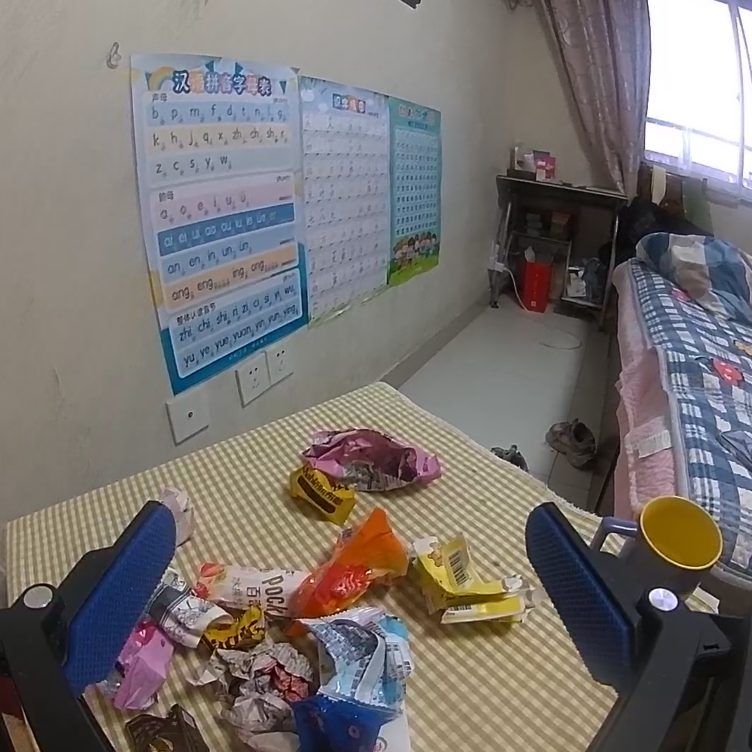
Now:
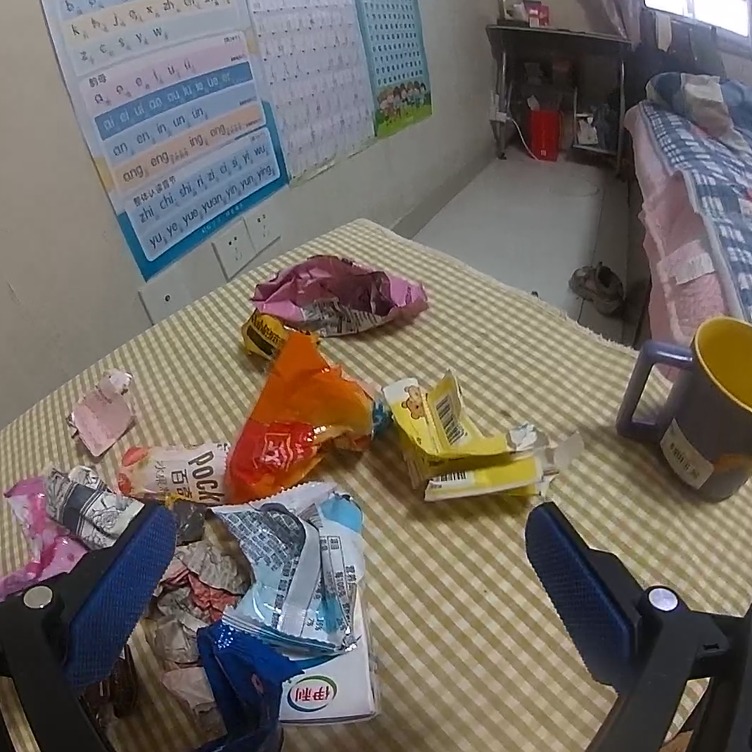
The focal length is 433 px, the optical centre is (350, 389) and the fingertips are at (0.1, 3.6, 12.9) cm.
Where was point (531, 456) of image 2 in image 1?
[516, 596]
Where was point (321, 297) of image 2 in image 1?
[358, 459]
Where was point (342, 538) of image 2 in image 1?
[400, 644]
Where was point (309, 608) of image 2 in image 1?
[374, 689]
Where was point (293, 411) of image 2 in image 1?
[361, 558]
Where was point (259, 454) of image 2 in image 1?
[334, 585]
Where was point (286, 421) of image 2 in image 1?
[355, 563]
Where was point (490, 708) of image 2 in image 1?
out of view
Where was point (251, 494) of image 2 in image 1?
[321, 612]
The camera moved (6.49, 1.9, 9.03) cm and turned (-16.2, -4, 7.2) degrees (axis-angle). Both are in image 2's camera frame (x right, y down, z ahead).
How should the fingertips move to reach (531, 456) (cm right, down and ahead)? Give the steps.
Same point in image 1: (516, 596)
Lens distortion: too large to triangulate
Depth by eye ≈ 20.9 cm
Right of the camera ≈ 9.4 cm
Down from the camera ≈ 3.5 cm
Offset = (right, down, depth) - fingertips = (9.4, 3.5, 20.9) - (0.1, 3.6, 12.9) = (9.3, -0.1, 8.0) cm
Between the fingers? no
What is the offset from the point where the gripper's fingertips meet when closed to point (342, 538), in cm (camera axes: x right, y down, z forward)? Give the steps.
Same point in image 1: (400, 644)
Lens distortion: too large to triangulate
Depth by eye ≈ 16.7 cm
Right of the camera ≈ -0.3 cm
Down from the camera ≈ 6.0 cm
Offset = (right, down, depth) - fingertips = (-0.3, 6.0, 16.7) - (0.1, 3.6, 12.9) = (-0.4, 2.4, 3.8) cm
Between the fingers? no
